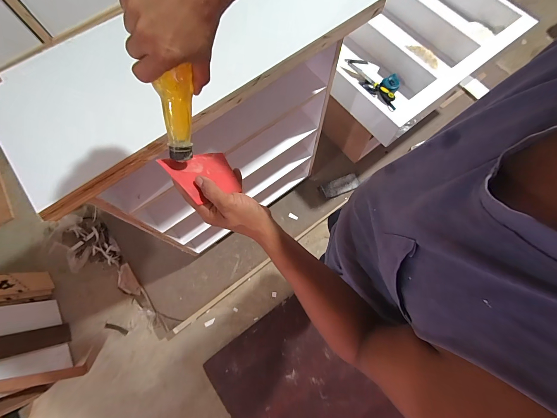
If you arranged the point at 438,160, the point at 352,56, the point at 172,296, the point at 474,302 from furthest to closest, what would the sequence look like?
the point at 172,296 > the point at 352,56 > the point at 438,160 > the point at 474,302

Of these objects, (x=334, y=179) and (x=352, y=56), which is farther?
(x=334, y=179)

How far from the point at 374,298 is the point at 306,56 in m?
0.48

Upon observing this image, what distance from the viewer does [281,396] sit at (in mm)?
1214

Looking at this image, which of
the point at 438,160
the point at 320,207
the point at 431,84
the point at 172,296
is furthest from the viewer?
the point at 320,207

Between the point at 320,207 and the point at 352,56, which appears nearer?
the point at 352,56

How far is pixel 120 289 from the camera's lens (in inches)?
54.44

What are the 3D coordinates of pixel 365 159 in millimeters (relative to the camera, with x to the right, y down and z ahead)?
(485, -276, 1492)

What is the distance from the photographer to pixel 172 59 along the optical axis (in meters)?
0.27

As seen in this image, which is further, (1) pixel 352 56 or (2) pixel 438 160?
(1) pixel 352 56

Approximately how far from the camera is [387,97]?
109.3 cm

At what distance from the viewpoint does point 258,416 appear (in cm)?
119.1

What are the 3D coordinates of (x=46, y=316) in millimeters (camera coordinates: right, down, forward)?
(-1125, 518, 1288)

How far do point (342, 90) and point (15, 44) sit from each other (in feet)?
5.61

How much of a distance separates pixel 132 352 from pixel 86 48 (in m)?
1.30

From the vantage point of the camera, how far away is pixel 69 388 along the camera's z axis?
4.078 feet

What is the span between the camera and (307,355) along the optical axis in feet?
4.18

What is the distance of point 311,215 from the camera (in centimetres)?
142.2

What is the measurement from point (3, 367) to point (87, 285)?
418mm

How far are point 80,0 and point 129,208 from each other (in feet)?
5.41

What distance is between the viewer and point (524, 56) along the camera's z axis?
1.61m

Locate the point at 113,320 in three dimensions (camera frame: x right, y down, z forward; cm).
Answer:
(-83.3, 56.0, 134.0)

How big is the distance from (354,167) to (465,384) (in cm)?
140.3
